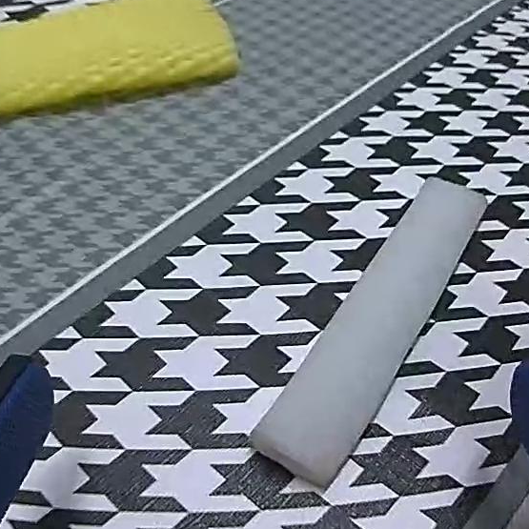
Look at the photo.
Input: 40 millimetres: is the foam strip at (x=315, y=425) wider than that? Return a boolean.
Output: False
